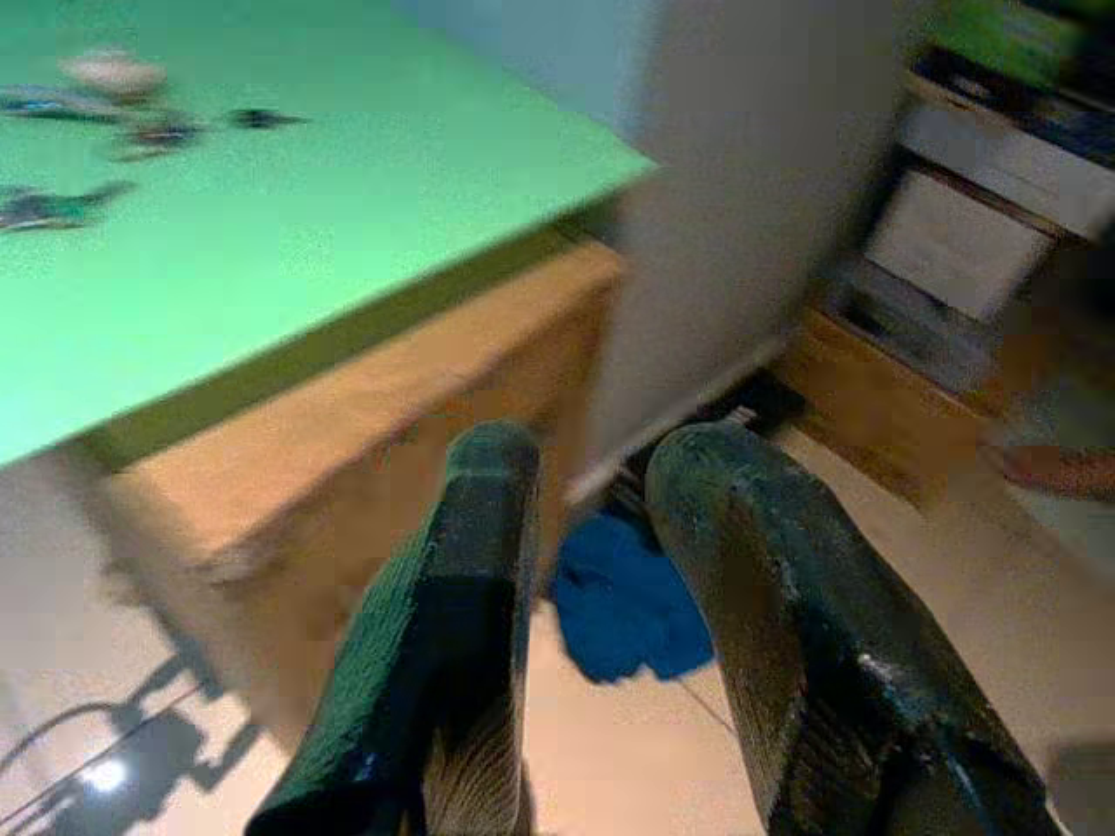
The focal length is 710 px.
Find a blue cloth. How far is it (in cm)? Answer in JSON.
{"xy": [628, 601], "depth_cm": 82.7}
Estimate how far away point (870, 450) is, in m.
0.954
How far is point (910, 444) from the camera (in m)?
0.910
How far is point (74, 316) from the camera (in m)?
0.313
